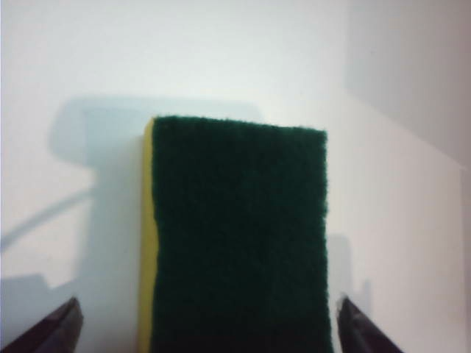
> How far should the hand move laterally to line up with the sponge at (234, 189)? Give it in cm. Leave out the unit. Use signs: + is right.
0.6
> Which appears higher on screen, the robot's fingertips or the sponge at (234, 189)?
The sponge at (234, 189).
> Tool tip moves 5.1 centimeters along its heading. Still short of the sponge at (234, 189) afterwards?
No.
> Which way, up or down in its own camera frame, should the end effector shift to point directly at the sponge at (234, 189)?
up
